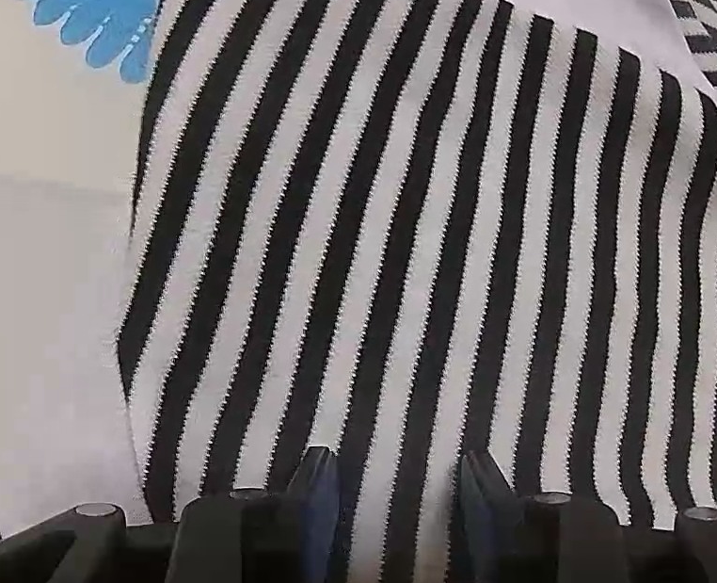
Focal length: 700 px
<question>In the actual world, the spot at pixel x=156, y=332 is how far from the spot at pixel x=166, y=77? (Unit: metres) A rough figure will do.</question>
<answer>0.07 m</answer>
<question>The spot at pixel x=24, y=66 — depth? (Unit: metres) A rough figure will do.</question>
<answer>0.21 m</answer>
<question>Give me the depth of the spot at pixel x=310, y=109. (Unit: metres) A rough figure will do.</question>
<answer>0.18 m</answer>
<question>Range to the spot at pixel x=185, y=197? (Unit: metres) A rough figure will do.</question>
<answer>0.17 m</answer>
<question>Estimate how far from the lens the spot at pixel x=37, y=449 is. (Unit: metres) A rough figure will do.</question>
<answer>0.16 m</answer>
